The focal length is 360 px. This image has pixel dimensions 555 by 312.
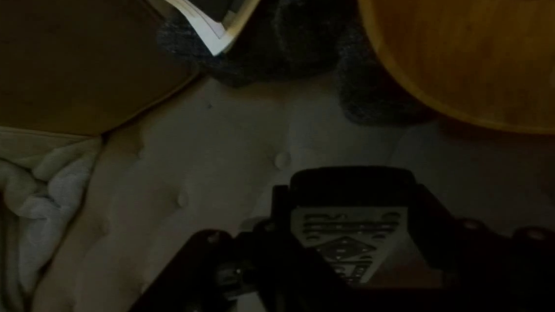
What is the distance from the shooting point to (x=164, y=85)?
50.1cm

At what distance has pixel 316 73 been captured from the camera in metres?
0.39

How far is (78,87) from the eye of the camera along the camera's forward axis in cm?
47.5

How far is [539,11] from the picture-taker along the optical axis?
10.02 inches

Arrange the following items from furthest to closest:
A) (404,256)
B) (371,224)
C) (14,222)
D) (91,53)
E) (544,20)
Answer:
1. (14,222)
2. (91,53)
3. (404,256)
4. (544,20)
5. (371,224)

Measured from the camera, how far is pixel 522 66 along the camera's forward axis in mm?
262

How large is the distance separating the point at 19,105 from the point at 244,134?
0.30m

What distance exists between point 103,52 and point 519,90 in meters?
0.43

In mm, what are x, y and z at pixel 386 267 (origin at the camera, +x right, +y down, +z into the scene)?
(96, 99, 314)

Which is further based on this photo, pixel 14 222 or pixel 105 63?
pixel 14 222

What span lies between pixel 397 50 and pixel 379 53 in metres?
0.02

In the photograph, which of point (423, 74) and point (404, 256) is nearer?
point (423, 74)

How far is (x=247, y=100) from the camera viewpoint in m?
0.45

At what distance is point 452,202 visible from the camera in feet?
0.98

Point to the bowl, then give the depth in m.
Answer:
[483,60], 0.265 m

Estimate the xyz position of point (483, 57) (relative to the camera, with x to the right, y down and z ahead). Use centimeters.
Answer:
(15.3, -7.3, 26.5)

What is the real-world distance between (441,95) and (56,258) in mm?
599

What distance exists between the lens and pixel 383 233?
0.17 m
